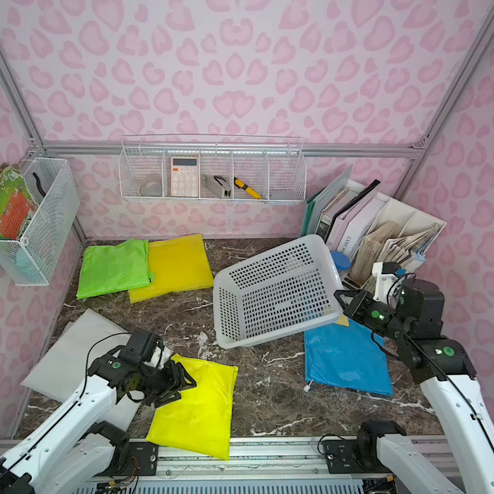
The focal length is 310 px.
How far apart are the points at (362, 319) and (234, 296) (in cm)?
42.9
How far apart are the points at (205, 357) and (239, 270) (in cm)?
28.3
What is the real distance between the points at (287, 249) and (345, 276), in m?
0.339
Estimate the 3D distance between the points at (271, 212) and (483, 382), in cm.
79.7
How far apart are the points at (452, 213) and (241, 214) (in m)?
0.659
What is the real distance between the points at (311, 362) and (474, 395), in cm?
45.3
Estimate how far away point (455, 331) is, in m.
0.890
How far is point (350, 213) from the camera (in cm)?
85.9
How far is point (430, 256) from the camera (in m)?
0.949
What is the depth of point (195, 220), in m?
1.211
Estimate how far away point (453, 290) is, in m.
0.894
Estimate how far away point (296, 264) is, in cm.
93.0
